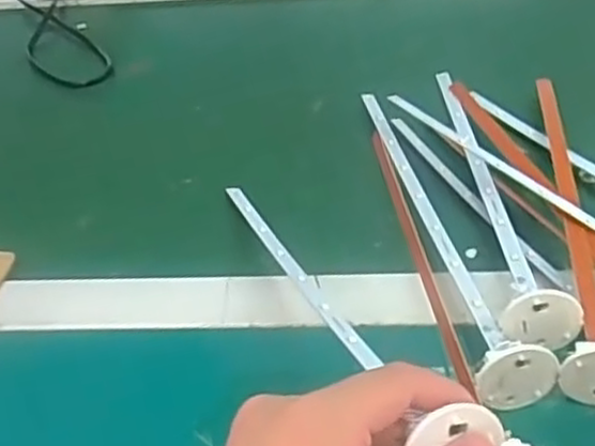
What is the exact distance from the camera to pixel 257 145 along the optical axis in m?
0.56

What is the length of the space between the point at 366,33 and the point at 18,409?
44.4 cm

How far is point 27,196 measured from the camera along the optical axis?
543 mm

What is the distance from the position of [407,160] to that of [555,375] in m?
0.20

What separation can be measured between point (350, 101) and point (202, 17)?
210 mm

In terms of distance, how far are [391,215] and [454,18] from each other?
0.925ft

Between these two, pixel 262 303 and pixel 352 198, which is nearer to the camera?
pixel 262 303

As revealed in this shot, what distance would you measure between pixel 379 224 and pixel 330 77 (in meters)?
0.19

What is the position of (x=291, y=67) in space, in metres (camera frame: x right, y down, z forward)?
(-0.005, -0.131, 0.646)

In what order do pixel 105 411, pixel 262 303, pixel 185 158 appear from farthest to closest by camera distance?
pixel 185 158, pixel 262 303, pixel 105 411

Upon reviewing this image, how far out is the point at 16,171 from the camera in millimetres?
563

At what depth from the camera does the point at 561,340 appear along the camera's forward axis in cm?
39.0

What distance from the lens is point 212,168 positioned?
54.5 cm

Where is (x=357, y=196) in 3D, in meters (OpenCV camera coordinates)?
(0.040, -0.018, 0.513)

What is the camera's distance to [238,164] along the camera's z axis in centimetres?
54.7

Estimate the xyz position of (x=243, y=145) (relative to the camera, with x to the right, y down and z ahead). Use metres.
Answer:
(-0.040, -0.057, 0.565)

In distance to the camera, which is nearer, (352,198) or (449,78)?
(352,198)

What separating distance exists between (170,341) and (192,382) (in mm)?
32

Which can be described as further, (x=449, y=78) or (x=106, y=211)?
(x=449, y=78)

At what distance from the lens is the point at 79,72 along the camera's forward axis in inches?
26.20

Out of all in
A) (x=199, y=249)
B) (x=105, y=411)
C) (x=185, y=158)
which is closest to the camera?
(x=105, y=411)

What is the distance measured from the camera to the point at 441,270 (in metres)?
0.43

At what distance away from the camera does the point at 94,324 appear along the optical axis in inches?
17.08
